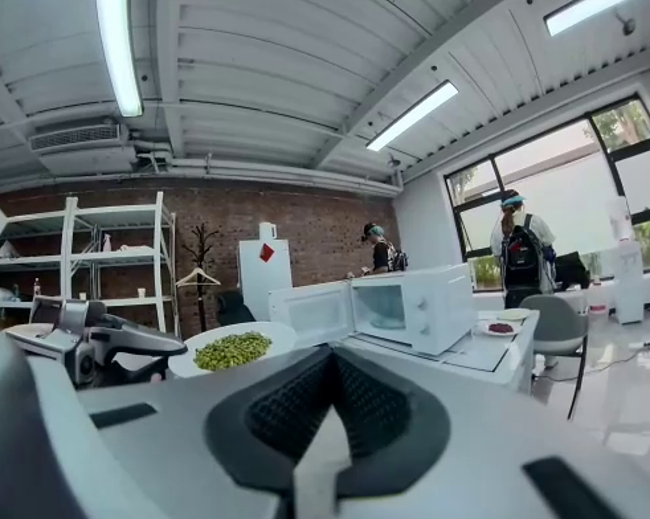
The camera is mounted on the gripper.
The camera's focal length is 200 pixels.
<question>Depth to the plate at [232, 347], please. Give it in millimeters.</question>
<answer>~207 mm</answer>
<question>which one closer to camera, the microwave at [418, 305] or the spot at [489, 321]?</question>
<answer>the microwave at [418, 305]</answer>
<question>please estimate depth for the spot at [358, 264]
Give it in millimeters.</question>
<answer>~3119 mm</answer>
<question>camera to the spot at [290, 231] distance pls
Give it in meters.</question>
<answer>~2.680 m</answer>
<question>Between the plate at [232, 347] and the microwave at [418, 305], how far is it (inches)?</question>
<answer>~18.2 in</answer>
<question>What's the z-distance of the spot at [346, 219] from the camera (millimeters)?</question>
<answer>~3144 mm</answer>
